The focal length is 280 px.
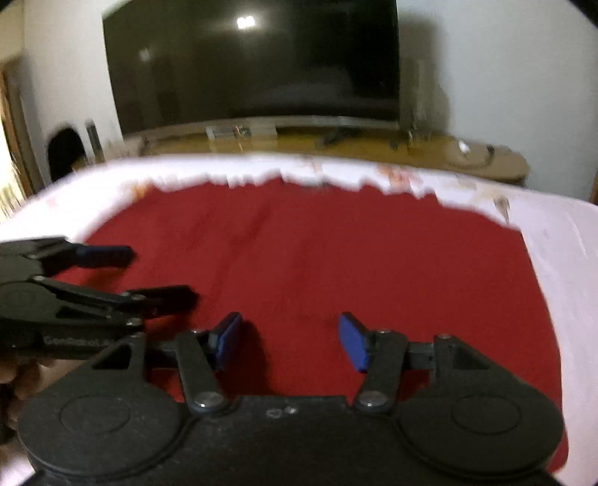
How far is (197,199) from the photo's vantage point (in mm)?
300

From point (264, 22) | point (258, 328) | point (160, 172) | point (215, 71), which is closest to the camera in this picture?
point (258, 328)

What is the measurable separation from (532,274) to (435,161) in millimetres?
585

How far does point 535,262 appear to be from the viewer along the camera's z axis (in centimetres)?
20.4

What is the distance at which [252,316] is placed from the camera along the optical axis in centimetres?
16.9

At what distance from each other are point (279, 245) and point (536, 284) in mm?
224

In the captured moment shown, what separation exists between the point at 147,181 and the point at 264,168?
21.9 cm

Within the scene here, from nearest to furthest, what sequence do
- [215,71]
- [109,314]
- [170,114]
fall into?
1. [109,314]
2. [215,71]
3. [170,114]

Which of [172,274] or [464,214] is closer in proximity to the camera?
[172,274]

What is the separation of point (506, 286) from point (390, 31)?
2.447 ft

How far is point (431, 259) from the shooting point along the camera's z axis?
0.678 feet

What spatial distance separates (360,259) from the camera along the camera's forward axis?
0.696ft

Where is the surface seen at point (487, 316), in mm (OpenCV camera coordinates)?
(133, 41, 160)

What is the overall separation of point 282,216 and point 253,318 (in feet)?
0.399

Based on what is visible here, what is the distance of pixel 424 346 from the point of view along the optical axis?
0.091 m

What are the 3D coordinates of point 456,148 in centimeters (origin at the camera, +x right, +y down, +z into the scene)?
(51.2, -35.0, 74.4)

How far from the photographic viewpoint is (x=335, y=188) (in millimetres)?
316

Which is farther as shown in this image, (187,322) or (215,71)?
(215,71)

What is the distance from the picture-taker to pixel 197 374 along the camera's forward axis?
0.069 m

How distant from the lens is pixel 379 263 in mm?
207

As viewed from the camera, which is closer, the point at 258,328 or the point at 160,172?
the point at 258,328

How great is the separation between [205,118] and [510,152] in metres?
1.136

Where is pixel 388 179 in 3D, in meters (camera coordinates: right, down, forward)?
(0.127, -0.110, 0.364)
